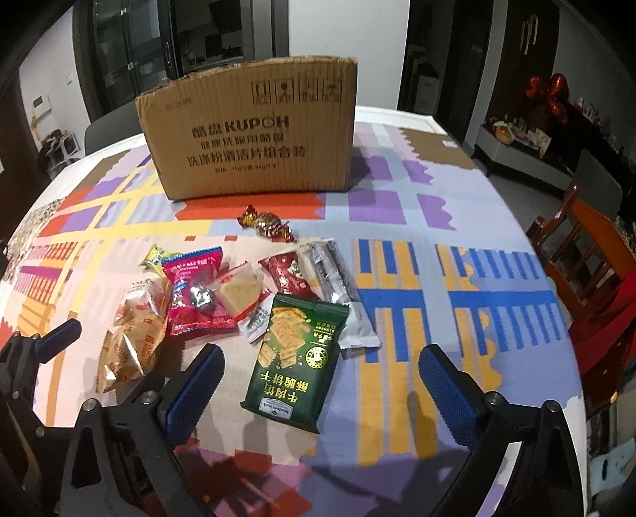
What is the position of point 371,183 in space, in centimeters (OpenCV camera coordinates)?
(6.4, -11.6, 29.5)

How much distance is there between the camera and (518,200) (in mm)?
1578

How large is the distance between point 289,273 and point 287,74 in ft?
0.579

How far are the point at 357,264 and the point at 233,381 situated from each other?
14.2cm

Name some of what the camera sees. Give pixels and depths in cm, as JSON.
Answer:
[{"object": "table", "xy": [457, 247], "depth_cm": 23.4}, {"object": "cardboard box", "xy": [251, 131], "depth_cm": 20.7}]

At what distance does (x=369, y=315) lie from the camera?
189 millimetres

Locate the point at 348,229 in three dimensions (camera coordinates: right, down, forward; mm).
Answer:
(26, -44, 243)

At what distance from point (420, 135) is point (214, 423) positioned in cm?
55.9

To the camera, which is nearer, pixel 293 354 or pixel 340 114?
pixel 293 354

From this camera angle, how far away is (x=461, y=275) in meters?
0.213

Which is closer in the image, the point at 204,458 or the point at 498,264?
the point at 204,458

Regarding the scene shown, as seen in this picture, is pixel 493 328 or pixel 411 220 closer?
pixel 493 328

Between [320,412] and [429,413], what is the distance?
0.078 m

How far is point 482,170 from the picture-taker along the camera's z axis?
179.8 cm

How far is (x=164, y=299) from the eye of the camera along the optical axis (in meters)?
0.171

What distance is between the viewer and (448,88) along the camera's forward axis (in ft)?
7.055

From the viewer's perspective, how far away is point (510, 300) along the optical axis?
19.5 centimetres

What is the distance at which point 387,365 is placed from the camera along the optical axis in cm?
16.5
